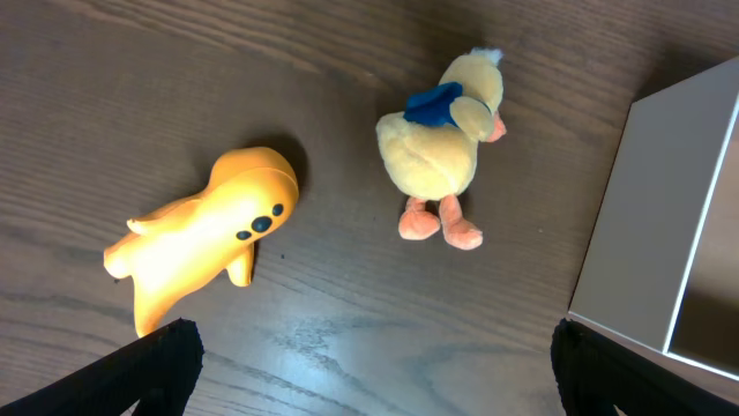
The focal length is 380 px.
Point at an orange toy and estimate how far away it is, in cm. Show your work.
Position in the image: (191, 240)
Endpoints: (135, 289), (295, 178)
Size in pixels = sqrt((295 - 135)^2 + (289 - 178)^2) = 195 px
Real size: about 12.9 cm
Distance from the camera = focal length * real size / size in pixels = 380 * 12.9 / 195 = 25.1 cm
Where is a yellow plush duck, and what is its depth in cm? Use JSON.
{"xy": [430, 136], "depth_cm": 25.1}
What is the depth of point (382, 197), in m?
0.310
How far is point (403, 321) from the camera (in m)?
0.307
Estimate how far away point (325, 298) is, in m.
0.306
